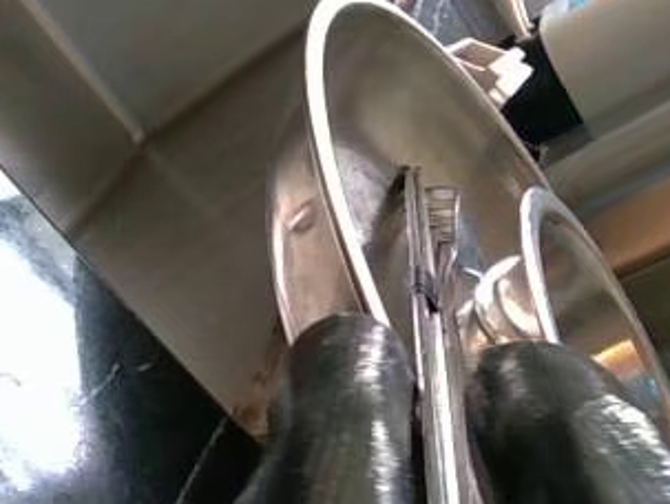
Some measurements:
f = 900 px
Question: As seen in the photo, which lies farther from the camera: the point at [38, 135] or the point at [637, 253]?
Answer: The point at [38, 135]

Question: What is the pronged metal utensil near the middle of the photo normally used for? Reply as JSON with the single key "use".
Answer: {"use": "picking up and eating food"}

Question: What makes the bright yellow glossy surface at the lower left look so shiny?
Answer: The glossy surface at the lower left is black rather than yellow, and it looks shiny because it reflects a bright white light.

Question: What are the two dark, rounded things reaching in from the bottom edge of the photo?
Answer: They are the fingers of the gripper.

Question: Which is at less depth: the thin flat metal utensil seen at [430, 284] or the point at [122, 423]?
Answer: The point at [122, 423]

